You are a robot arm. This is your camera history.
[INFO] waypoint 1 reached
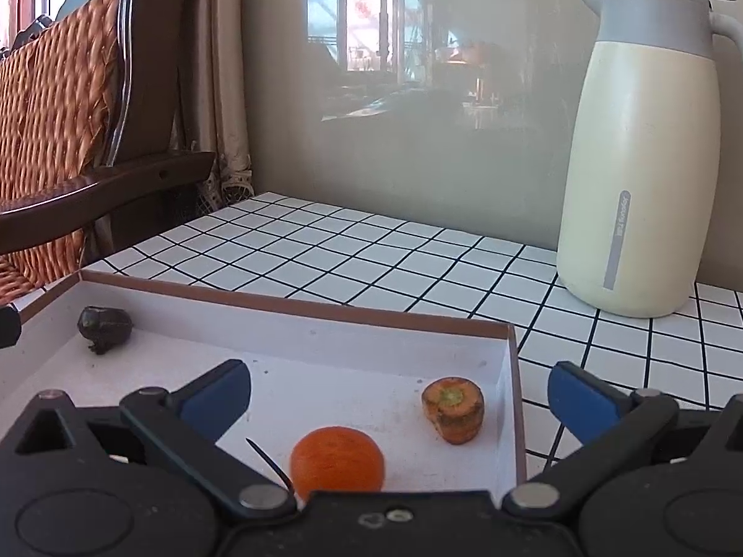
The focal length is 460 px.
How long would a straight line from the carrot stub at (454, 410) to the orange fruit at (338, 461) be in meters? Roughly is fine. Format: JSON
{"estimate_m": 0.07}
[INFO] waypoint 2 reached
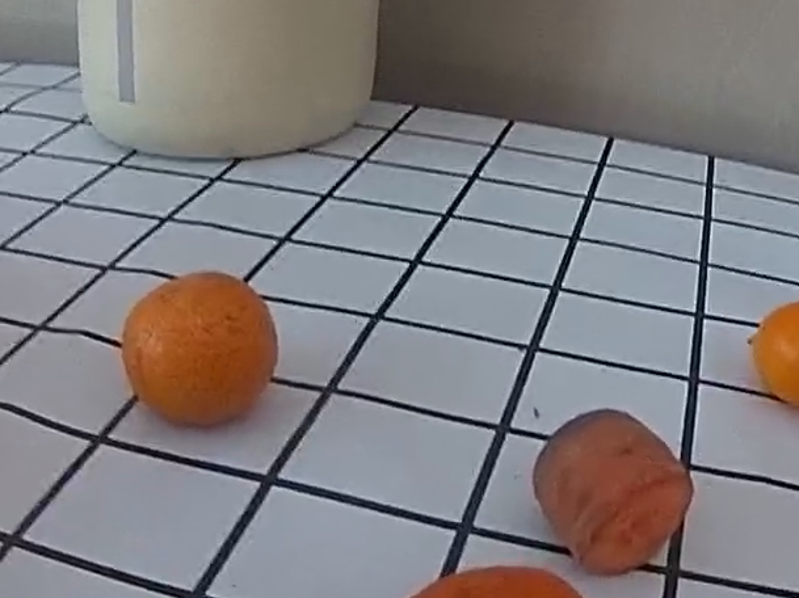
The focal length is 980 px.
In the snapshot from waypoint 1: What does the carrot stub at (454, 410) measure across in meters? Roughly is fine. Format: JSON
{"estimate_m": 0.03}
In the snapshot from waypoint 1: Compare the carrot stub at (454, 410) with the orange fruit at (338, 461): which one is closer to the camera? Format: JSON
{"estimate": "orange fruit"}
